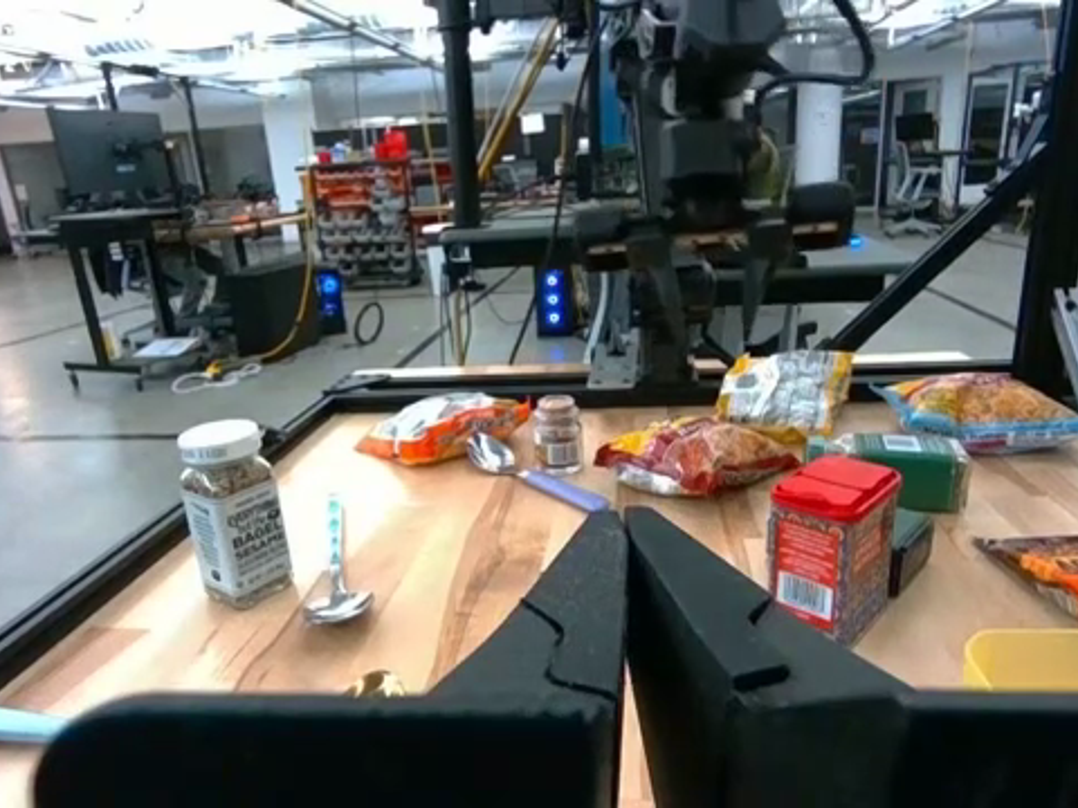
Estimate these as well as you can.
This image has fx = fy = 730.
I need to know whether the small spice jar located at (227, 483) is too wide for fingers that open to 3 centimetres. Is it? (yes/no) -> yes
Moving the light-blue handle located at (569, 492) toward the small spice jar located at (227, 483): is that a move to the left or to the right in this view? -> left
